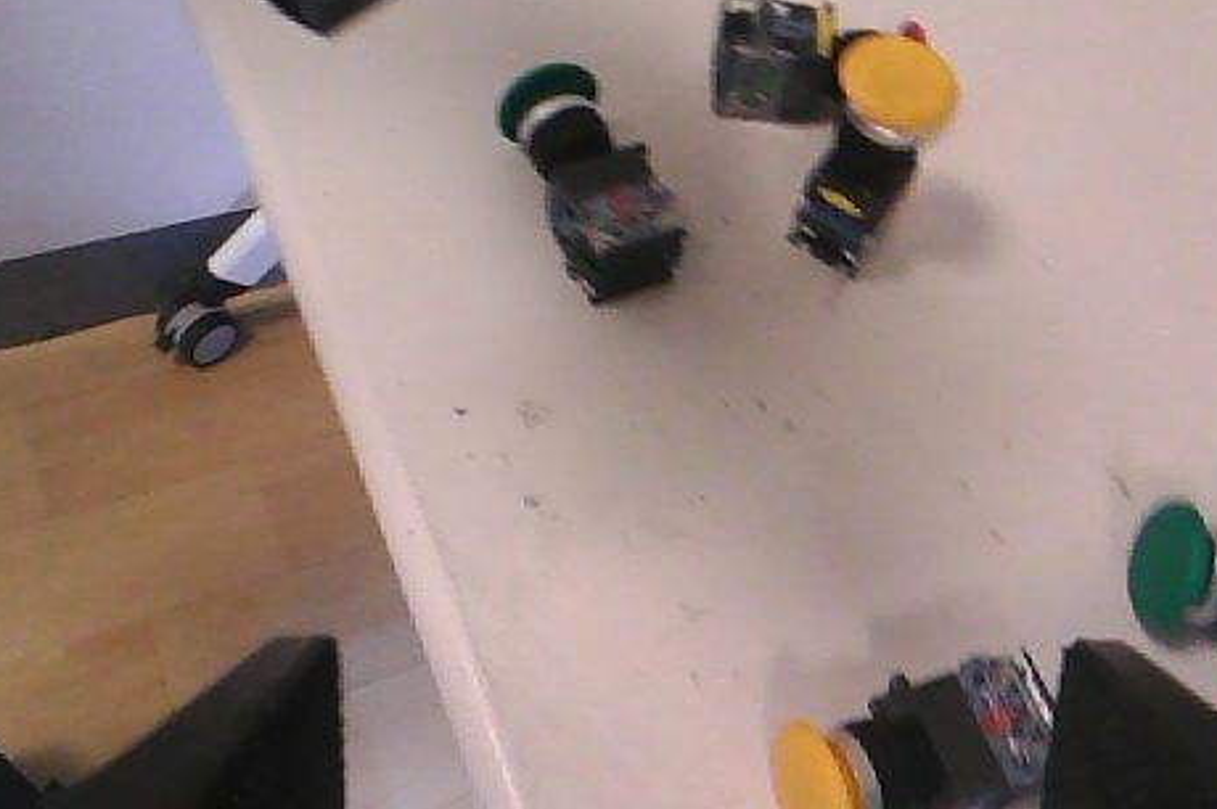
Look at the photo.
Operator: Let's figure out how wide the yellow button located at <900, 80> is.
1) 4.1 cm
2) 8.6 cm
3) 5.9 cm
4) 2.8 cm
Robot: 1)
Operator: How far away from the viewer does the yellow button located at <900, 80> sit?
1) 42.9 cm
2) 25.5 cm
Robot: 1)
